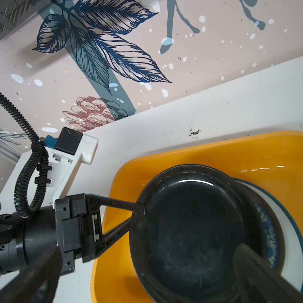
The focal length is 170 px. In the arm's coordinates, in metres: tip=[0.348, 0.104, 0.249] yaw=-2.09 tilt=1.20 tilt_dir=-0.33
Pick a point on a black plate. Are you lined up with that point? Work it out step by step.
Black plate: pixel (191, 229)
Going straight down, the gripper lands at: (201, 281)
Gap right in the image ≈ 0.000 m
Gap up in the image ≈ 0.047 m
Image right, in the arm's axes = (cos(yaw), sin(yaw)) = (cos(-2.09), sin(-2.09)) = (-0.496, -0.868)
Image up, in the arm's axes = (-sin(yaw), cos(yaw)) = (0.868, -0.496)
Move = gap right × image right + gap up × image up = 0.000 × (-0.496, -0.868) + 0.047 × (0.868, -0.496) = (0.041, -0.023) m
New position = tip + move = (0.348, 0.104) + (0.041, -0.023) = (0.389, 0.081) m
Distance to move = √(0.041² + (-0.023)²) = 0.047 m
Lined up (within 0.02 m)? 0.047 ≥ 0.02, so no
